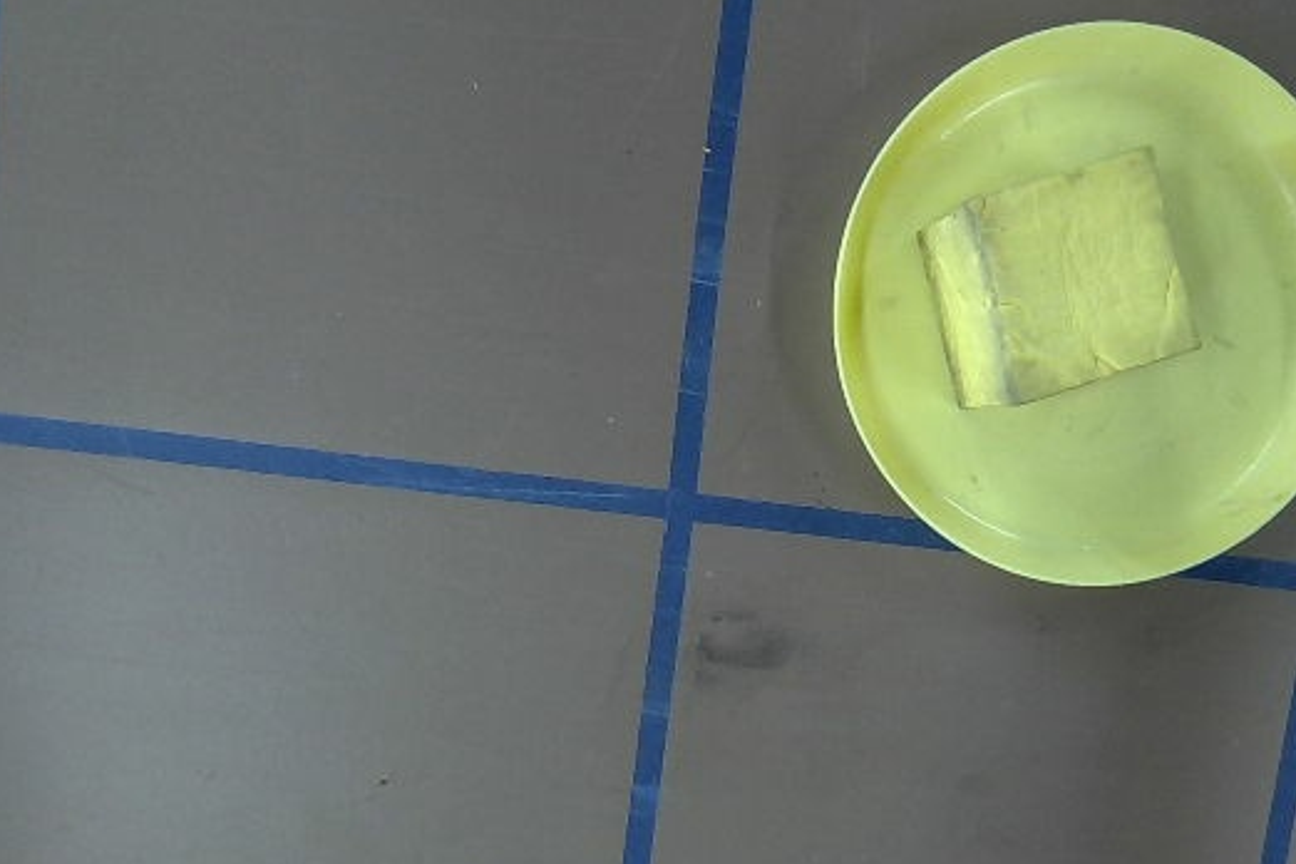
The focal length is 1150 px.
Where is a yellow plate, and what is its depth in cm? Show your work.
Pixel: (1262, 445)
Edge pixels: (1102, 23), (1102, 584)
Size in the image = 584 - 23 = 561 px
Physical size: about 18.4 cm
Depth = focal length * physical size / size in the image = 1150 * 18.4 / 561 = 37.7 cm
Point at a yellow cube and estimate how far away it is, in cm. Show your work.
Pixel: (1058, 276)
Edge pixels: (940, 312), (1174, 252)
Size in the image = sqrt((1174 - 940)^2 + (312 - 252)^2) = 242 px
Physical size: about 7.2 cm
Depth = focal length * physical size / size in the image = 1150 * 7.2 / 242 = 34.2 cm
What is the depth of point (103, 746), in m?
0.396
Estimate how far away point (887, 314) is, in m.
0.392
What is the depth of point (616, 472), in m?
0.396
